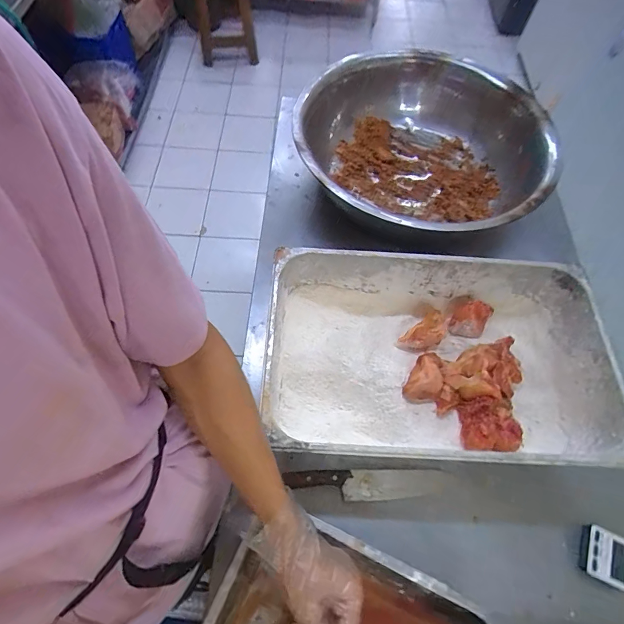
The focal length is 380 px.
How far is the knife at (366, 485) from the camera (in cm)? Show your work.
Edges: (284, 481), (450, 481)
Real size parallel to the image plane: about 26.4 cm
Size in pixels = 450 - 284 = 166 px
Distance from the camera = focal length * real size / size in pixels = 380 * 26.4 / 166 = 60.4 cm
